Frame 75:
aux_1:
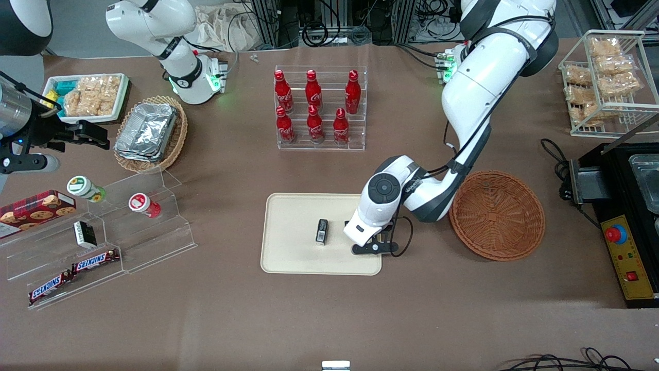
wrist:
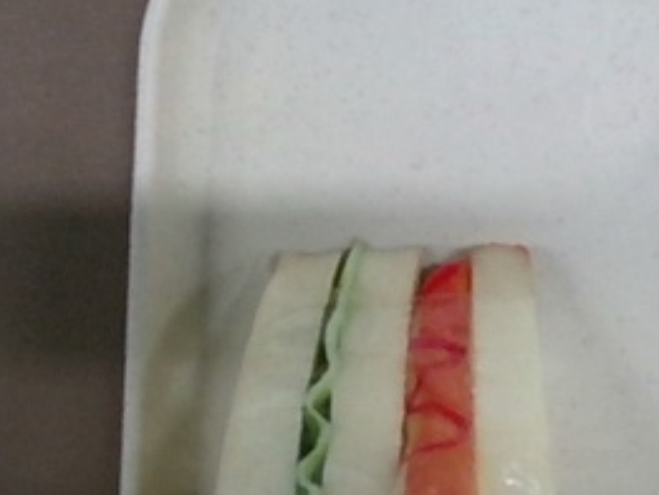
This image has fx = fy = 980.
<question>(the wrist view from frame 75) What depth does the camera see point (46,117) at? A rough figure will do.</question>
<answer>0.19 meters</answer>
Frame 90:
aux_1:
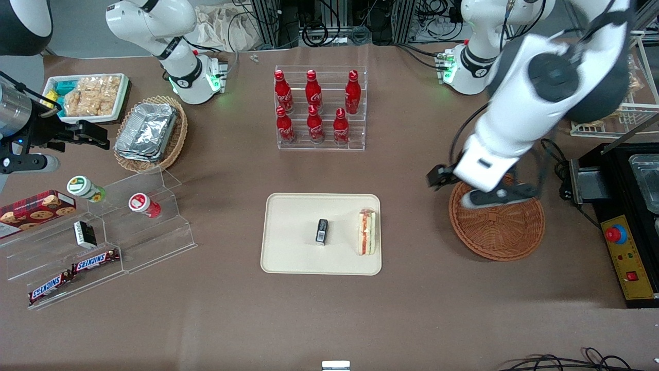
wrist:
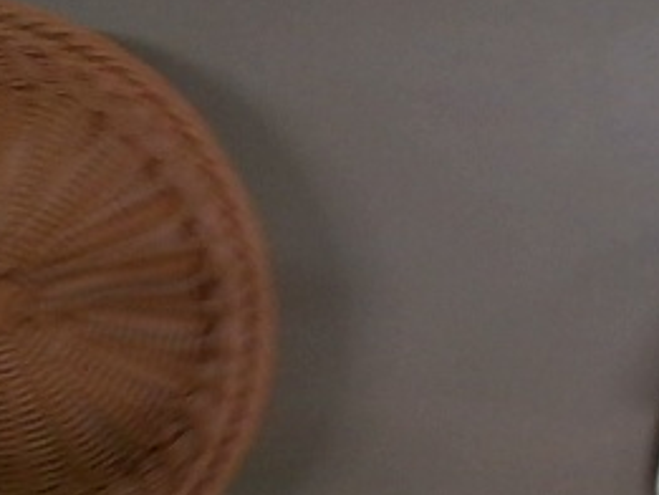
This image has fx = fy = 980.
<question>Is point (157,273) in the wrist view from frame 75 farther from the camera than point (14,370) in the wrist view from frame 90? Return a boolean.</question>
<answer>False</answer>
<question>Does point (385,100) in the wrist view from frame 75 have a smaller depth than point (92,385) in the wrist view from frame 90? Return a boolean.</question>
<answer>True</answer>
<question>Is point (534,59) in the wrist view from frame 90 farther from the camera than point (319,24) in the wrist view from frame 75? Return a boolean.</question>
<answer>True</answer>
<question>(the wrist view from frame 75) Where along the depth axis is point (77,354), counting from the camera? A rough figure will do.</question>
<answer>0.20 meters</answer>
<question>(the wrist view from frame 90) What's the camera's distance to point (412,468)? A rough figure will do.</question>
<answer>0.52 meters</answer>
